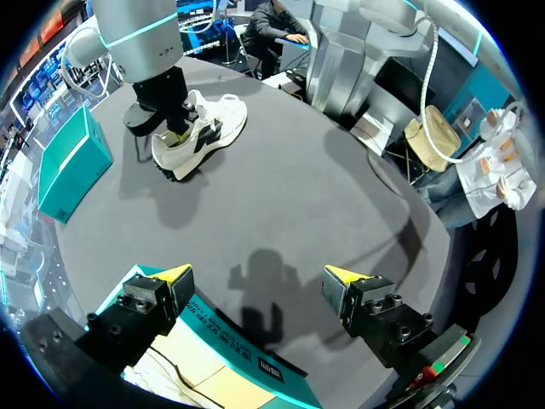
The white sneaker at column 203, row 131 has a depth from the camera of 364 mm.
The surface at column 303, row 233 has a depth from the camera of 376 mm.
The surface at column 113, row 182 has a depth from the camera of 383 mm.
The surface at column 130, row 211 has a depth from the camera of 358 mm.
The surface at column 221, row 306 has a depth from the camera of 305 mm.
The surface at column 220, row 297 has a depth from the camera of 312 mm.
